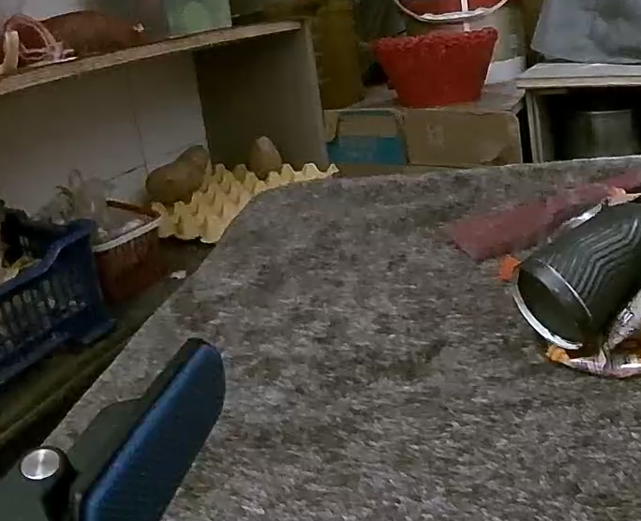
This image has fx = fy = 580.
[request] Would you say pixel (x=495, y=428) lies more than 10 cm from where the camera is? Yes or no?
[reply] Yes
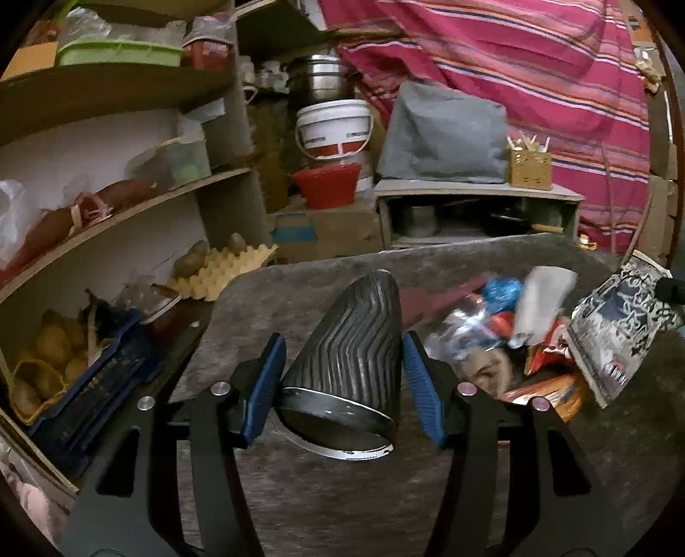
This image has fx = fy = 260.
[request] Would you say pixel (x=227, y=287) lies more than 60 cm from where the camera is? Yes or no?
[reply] No
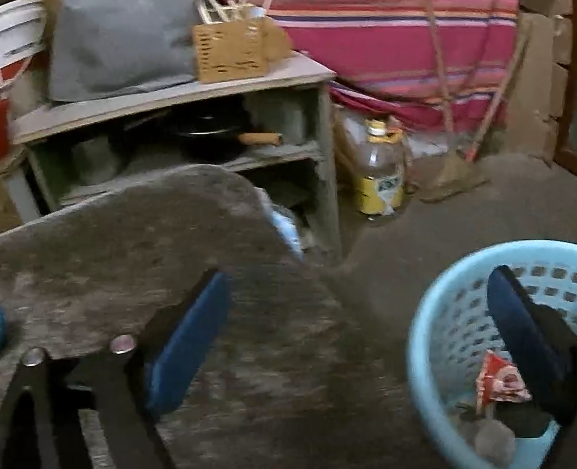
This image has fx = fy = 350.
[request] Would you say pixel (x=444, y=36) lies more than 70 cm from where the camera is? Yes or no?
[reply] Yes
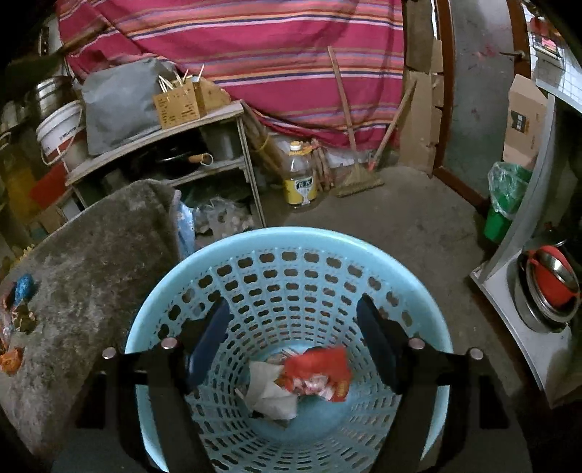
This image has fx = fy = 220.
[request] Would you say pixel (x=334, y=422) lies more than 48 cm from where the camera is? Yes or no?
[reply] No
